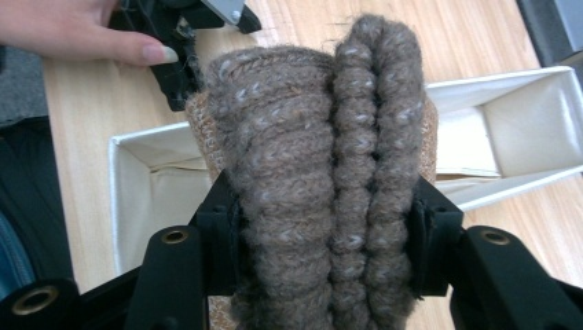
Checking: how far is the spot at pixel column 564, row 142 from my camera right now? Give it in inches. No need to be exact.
It's about 11 in away.
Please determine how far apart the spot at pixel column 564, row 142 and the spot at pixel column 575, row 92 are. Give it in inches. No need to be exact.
It comes to 2 in.
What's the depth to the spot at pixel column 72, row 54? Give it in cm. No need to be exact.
It's about 23 cm away.
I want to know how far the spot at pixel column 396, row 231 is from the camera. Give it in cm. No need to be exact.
The spot at pixel column 396, row 231 sits about 8 cm away.
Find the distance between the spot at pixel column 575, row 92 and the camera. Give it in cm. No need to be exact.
Its depth is about 28 cm.
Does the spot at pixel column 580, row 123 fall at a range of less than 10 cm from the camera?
nope
